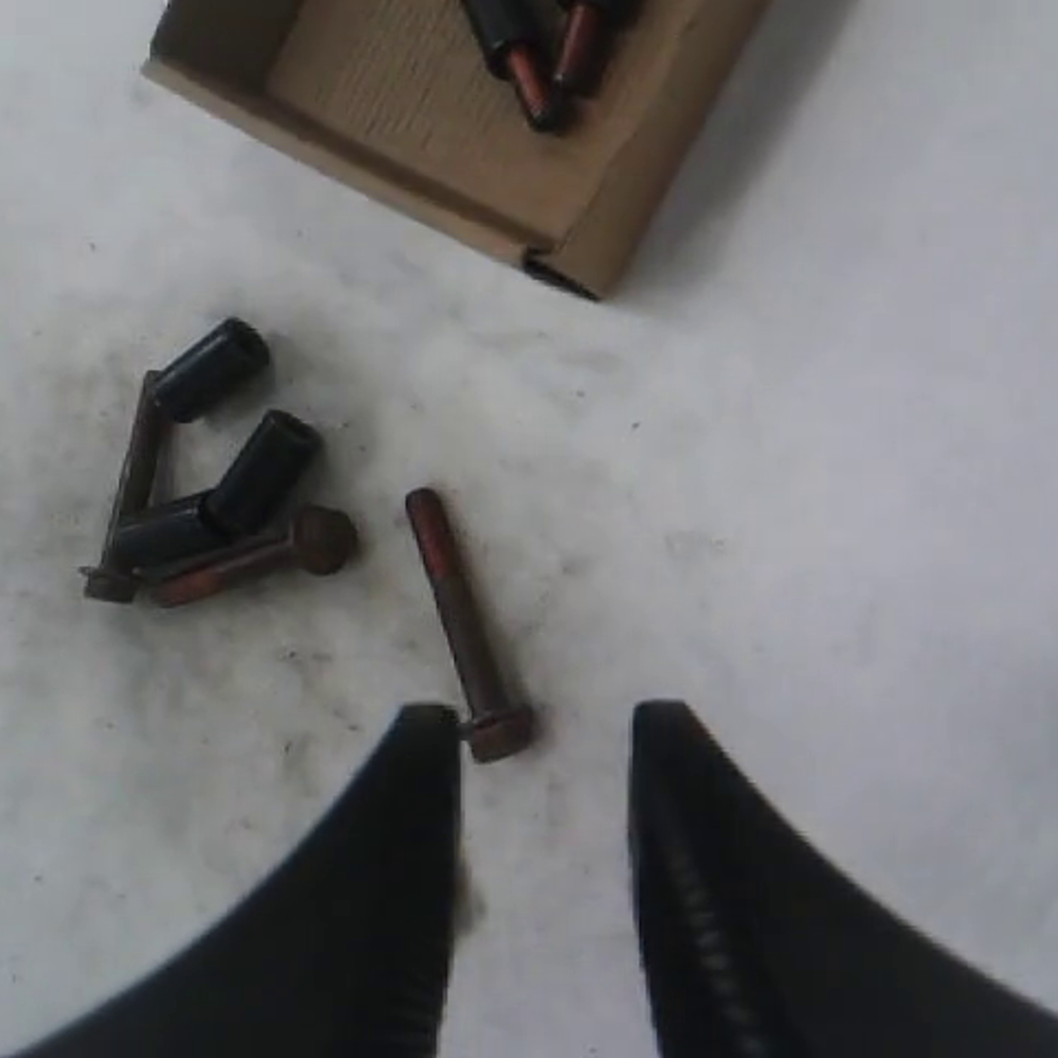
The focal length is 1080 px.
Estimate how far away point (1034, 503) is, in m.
0.23
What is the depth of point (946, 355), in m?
0.24
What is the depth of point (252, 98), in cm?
33.1
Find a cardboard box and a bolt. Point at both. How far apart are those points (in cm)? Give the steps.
Cardboard box: pixel (375, 89), depth ≈ 32.6 cm
Bolt: pixel (497, 728), depth ≈ 26.6 cm
Difference in the image plane ≈ 18.2 cm
Depth difference = 32.6 - 26.6 = 6.0 cm
Total distance = sqrt(difference in the image plane^2 + depth difference^2) = sqrt(18.2^2 + 6.0^2) = 19.2 cm
